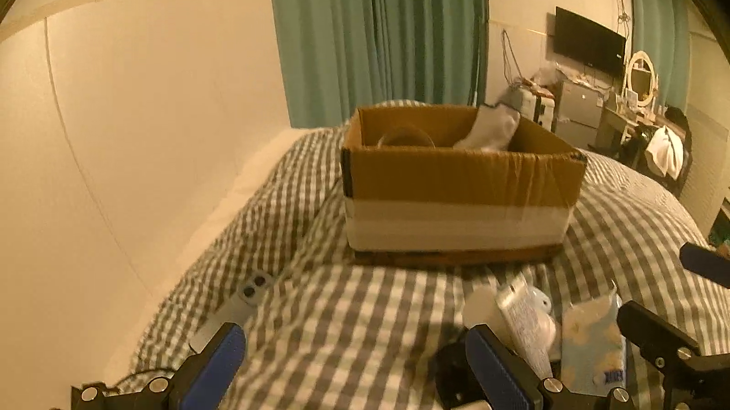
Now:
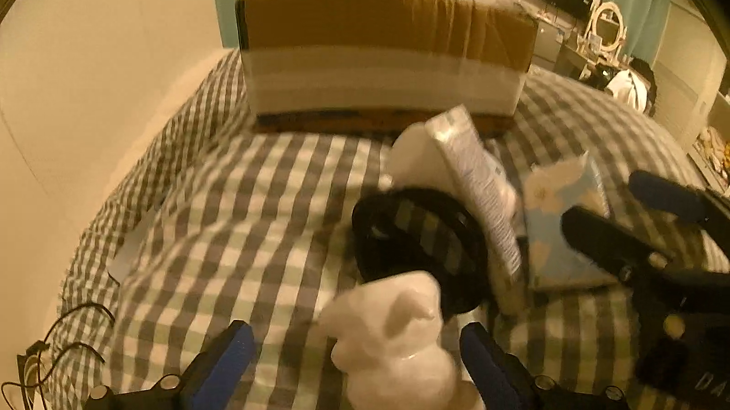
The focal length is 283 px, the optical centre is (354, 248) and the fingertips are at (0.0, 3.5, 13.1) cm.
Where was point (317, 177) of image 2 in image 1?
[406, 313]
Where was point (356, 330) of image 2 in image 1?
out of view
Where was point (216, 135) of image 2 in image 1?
[303, 241]
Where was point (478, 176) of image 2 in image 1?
[528, 329]
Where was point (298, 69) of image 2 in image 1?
[393, 219]
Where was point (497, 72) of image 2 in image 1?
[551, 212]
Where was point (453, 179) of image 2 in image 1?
[510, 334]
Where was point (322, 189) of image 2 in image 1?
[411, 325]
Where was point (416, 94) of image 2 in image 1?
[485, 238]
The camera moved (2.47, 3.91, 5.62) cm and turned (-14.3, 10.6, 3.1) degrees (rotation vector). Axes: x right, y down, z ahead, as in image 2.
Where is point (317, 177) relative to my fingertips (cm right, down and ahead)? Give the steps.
Match in image 1: (406, 313)
Lens distortion: too large to triangulate
Estimated depth ~ 16.9 cm
Right of the camera ~ -2.3 cm
Down from the camera ~ -4.4 cm
Offset = (right, down, depth) - fingertips = (-2.3, -4.4, 16.9) - (0.0, 3.5, 13.1) = (-2.3, -7.9, 3.8) cm
Between the fingers? no
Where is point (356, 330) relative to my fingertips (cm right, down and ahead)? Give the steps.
Match in image 1: out of view, so can't triangulate
Estimated depth ~ 9.2 cm
Right of the camera = (x - centre x) * depth / focal length = (356 - 354) * 9.2 / 283 = 0.1 cm
Down from the camera = (y - centre y) * depth / focal length = (330 - 248) * 9.2 / 283 = 2.7 cm
Offset = (right, down, depth) - fingertips = (0.1, 2.7, 9.2) - (0.0, 3.5, 13.1) = (0.1, -0.8, -3.9) cm
Between the fingers? maybe
